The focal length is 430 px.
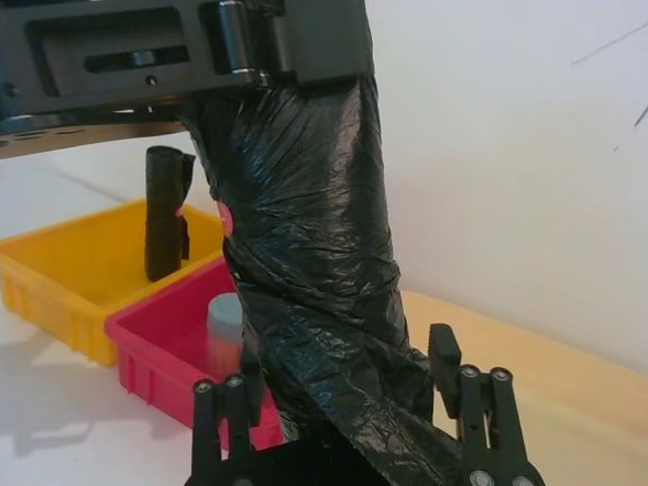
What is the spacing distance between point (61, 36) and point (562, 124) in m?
0.454

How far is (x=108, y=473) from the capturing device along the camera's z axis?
0.321 m

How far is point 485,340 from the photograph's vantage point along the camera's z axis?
18.47 inches

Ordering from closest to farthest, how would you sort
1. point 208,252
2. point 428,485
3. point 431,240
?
point 428,485, point 431,240, point 208,252

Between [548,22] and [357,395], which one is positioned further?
[548,22]

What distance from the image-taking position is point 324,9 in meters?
0.096

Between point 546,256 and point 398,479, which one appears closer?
point 398,479

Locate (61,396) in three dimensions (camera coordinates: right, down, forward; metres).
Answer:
(-0.225, 0.132, 0.370)

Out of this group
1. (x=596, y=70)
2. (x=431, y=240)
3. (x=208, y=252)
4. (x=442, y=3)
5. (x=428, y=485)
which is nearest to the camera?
(x=428, y=485)

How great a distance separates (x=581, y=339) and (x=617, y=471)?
0.446 ft

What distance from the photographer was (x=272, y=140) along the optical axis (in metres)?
0.106

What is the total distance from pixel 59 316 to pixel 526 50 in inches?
20.15

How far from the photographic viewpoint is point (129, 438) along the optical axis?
347 mm

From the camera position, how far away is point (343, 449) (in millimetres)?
114

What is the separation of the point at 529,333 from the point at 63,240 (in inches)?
20.69

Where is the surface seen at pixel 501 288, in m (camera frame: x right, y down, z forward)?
(0.209, 0.054, 0.503)

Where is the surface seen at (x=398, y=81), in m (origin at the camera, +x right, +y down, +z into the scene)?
(0.083, -0.179, 0.482)

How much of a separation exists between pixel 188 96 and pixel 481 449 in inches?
4.30

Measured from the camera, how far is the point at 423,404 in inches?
5.52

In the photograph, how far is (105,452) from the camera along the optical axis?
0.333m

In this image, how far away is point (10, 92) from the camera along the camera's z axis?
0.081 metres

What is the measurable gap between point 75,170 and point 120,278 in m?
0.342

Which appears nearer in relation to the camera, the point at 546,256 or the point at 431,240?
the point at 546,256
